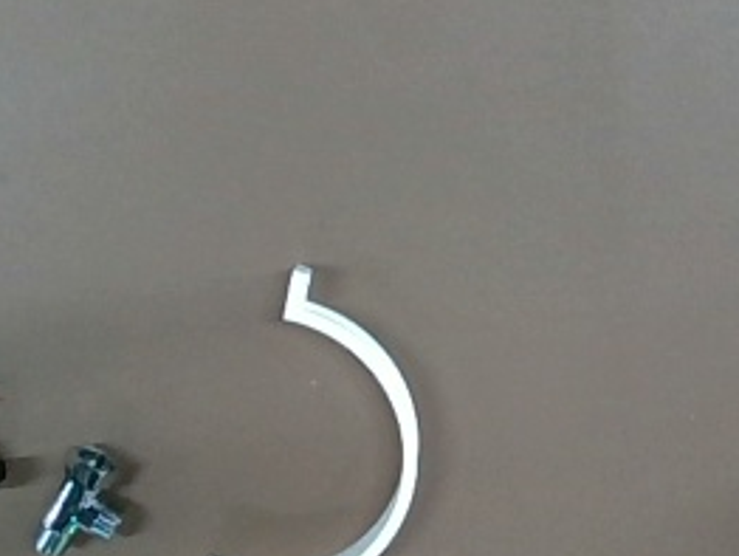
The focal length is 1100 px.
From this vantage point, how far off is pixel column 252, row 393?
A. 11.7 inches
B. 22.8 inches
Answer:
B.
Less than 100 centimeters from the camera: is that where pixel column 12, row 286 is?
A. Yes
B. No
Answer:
A.
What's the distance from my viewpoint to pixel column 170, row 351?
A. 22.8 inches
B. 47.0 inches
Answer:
A.
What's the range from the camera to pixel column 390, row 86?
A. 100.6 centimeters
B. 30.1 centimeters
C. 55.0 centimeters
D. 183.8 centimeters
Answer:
C.
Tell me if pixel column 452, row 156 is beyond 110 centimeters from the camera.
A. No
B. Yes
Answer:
A.
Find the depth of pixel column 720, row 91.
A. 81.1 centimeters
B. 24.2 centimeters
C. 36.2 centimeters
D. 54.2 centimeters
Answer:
D.
